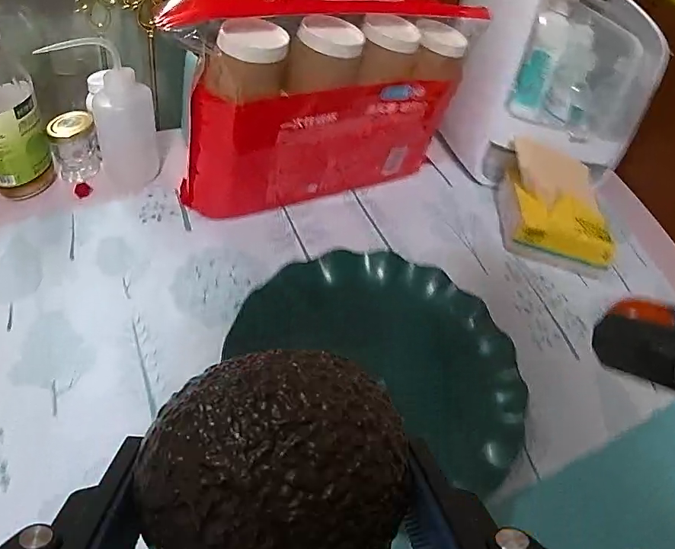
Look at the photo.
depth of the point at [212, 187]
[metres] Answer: 0.413 metres
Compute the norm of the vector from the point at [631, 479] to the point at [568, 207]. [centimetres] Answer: 28.6 centimetres
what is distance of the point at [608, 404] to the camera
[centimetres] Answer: 39.4 centimetres
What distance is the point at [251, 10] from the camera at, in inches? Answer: 12.0 inches
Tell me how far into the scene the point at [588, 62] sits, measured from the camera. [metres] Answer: 0.527 metres
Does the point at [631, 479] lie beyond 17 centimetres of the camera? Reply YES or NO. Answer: YES
